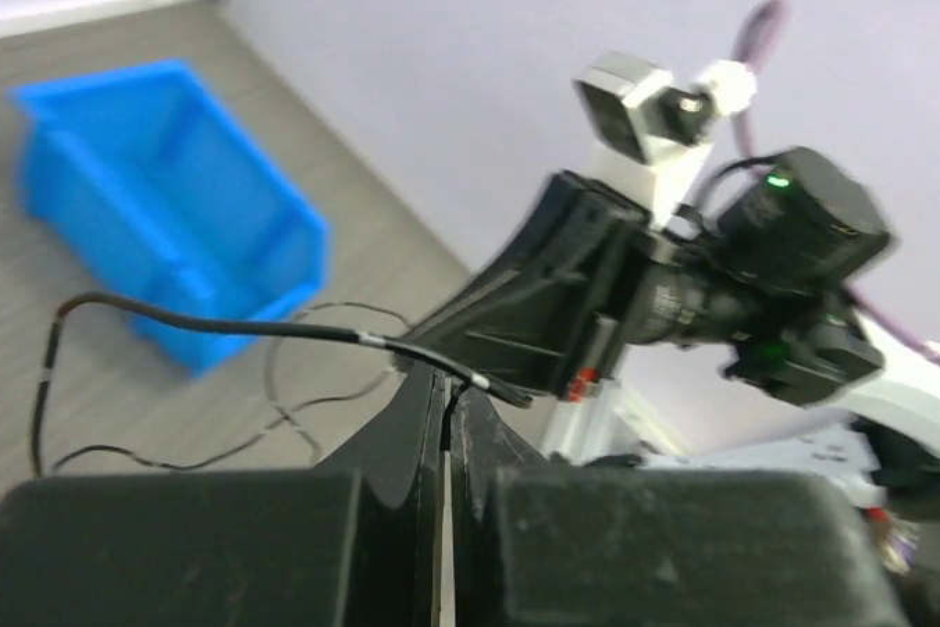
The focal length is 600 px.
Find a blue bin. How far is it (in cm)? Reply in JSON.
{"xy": [178, 213], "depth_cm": 58.1}
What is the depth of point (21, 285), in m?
0.464
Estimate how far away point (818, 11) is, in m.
0.579
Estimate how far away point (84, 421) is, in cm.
44.7
